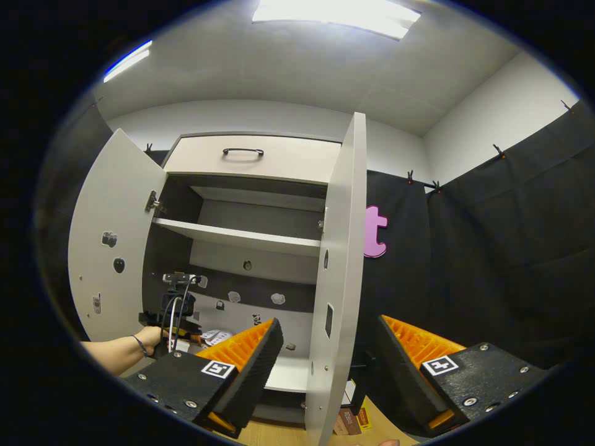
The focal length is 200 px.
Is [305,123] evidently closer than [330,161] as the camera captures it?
No

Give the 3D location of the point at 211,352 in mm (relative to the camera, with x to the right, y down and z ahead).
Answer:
(-53, 81, 82)

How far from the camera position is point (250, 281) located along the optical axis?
67.5 centimetres

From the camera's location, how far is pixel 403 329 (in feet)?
0.33

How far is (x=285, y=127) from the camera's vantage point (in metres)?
1.55

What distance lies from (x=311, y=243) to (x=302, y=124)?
5.075 ft

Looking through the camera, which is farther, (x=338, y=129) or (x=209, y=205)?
(x=338, y=129)

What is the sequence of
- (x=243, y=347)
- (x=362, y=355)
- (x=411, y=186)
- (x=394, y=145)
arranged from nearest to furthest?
(x=243, y=347) < (x=362, y=355) < (x=411, y=186) < (x=394, y=145)

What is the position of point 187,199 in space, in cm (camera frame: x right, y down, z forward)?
(-38.5, -9.2, 61.3)

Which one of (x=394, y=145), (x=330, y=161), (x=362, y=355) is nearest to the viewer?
(x=330, y=161)

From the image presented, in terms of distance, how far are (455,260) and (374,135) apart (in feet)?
4.62

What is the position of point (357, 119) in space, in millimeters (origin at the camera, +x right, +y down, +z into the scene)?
(68, -146, 206)

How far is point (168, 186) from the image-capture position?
19.49 inches

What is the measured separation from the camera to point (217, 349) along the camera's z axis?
0.286 feet

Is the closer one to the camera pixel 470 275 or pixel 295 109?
pixel 470 275

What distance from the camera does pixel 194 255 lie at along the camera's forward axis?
2.299ft

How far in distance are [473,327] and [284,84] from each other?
2.29 meters

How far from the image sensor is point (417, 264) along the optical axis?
744mm

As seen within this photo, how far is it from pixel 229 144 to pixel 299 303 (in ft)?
2.03

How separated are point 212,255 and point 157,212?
30.1cm

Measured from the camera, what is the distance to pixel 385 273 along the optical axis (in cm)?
74.2

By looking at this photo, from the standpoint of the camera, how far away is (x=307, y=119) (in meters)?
1.59

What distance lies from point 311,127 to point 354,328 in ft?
5.79
